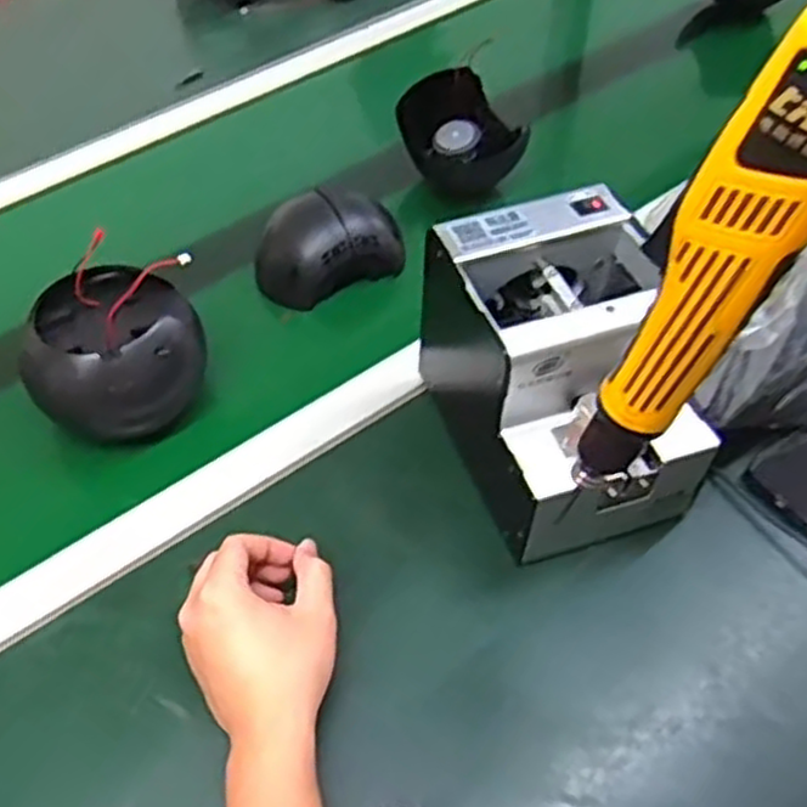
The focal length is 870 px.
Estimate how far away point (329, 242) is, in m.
0.707
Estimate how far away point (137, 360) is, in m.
0.601
